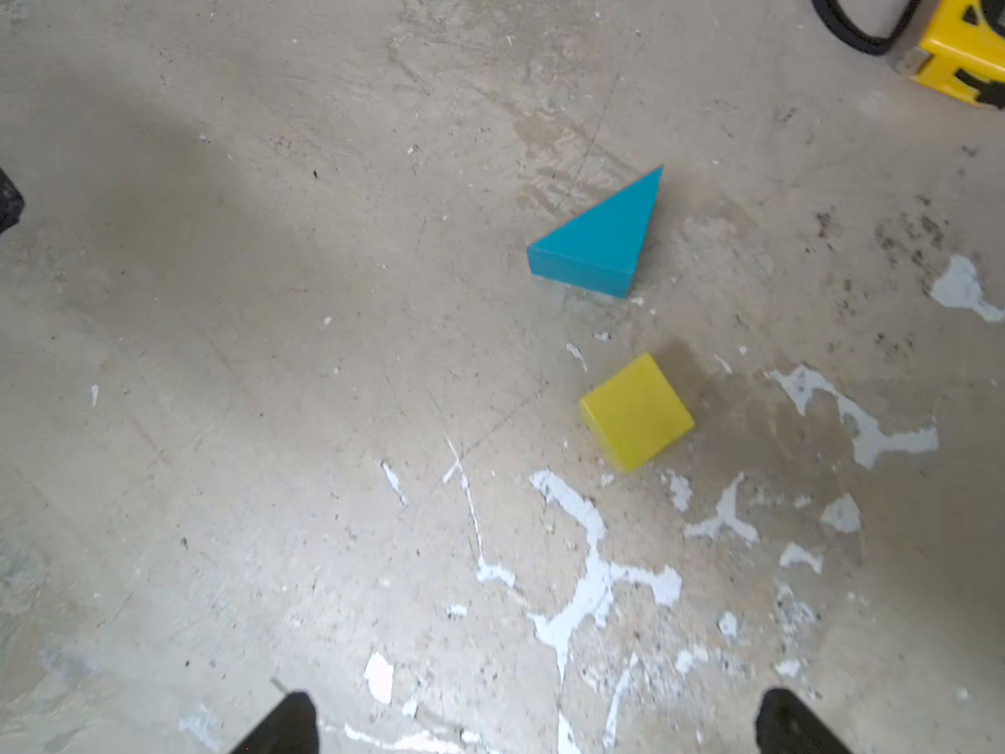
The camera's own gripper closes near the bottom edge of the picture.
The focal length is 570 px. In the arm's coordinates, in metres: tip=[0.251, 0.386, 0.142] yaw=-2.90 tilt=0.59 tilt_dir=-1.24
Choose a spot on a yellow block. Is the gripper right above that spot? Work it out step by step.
Yellow block: pixel (633, 411)
Going straight down, the gripper lands at: (547, 584)
Offset right in the picture ≈ 0.031 m
Offset up in the picture ≈ 0.060 m
Picture right, in the arm's axes = (cos(yaw), sin(yaw)) = (cos(-2.90), sin(-2.90)) = (-0.971, -0.239)
Picture up, in the arm's axes = (-sin(yaw), cos(yaw)) = (0.239, -0.971)
Move = offset right · picture right + offset up · picture up = 0.031 · (-0.971, -0.239) + 0.060 · (0.239, -0.971) = (-0.016, -0.066) m
Goal = tip + move = (0.251, 0.386) + (-0.016, -0.066) = (0.235, 0.320) m
Distance to move = √((-0.016)² + (-0.066)²) = 0.068 m
Lined up (within 0.02 m)? 0.068 ≥ 0.02, so no
